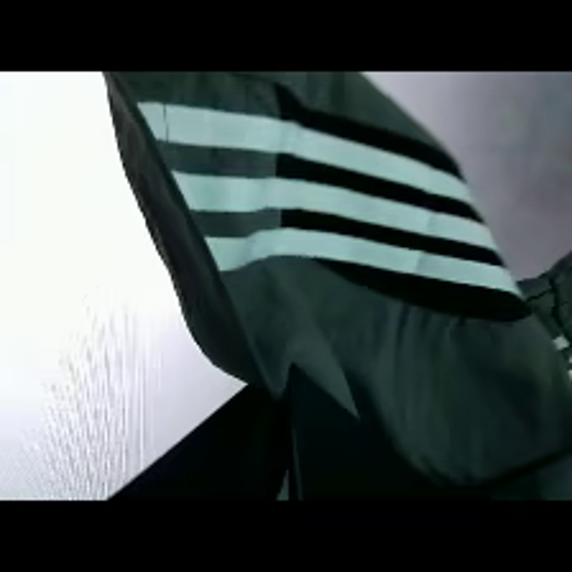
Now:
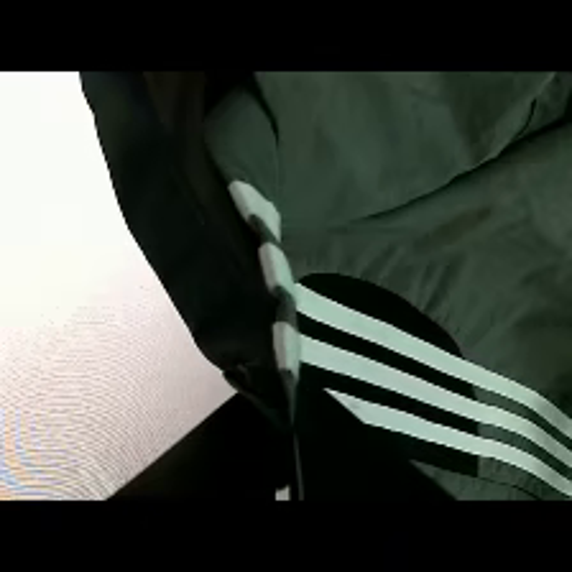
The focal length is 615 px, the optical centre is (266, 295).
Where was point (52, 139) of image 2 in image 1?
out of view
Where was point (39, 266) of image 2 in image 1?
out of view
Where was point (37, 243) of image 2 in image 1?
out of view
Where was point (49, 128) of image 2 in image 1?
out of view
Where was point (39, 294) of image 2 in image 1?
out of view
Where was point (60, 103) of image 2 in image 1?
out of view
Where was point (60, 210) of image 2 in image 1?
out of view
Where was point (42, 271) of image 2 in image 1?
out of view
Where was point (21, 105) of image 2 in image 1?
out of view
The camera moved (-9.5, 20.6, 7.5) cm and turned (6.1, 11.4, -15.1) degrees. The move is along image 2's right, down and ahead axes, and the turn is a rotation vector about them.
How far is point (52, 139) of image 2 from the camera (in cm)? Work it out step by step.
In image 1: out of view, so can't triangulate
Depth: about 17.5 cm
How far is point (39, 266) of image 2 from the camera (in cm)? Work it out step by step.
In image 1: out of view, so can't triangulate
Depth: about 18.2 cm
